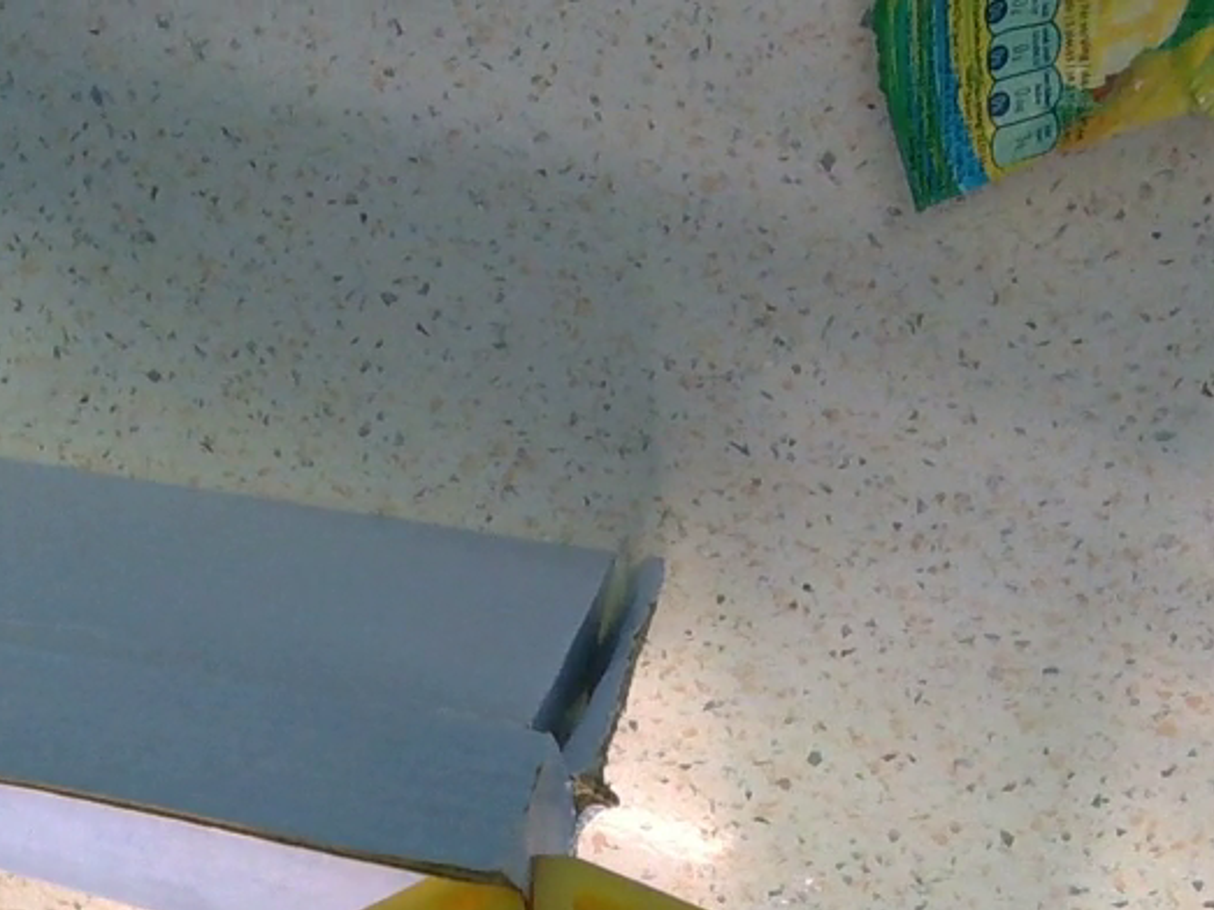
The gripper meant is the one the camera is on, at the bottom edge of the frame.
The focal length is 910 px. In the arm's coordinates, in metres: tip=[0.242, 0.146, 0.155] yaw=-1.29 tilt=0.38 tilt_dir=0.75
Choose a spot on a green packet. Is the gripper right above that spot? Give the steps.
Green packet: pixel (1052, 82)
Going straight down, the gripper lands at: (629, 637)
Offset right in the image: about 0.082 m
Offset up in the image: about 0.115 m
Image right, in the arm's axes = (cos(yaw), sin(yaw)) = (cos(-1.29), sin(-1.29)) = (0.277, -0.961)
Image up, in the arm's axes = (-sin(yaw), cos(yaw)) = (0.961, 0.277)
Move = offset right * image right + offset up * image up = 0.082 * (0.277, -0.961) + 0.115 * (0.961, 0.277) = (0.133, -0.047) m
New position = tip + move = (0.242, 0.146) + (0.133, -0.047) = (0.375, 0.099) m
Length of the move = sqrt(0.133^2 + (-0.047)^2) = 0.141 m
Lined up (within 0.02 m)? 0.141 >= 0.02, so no
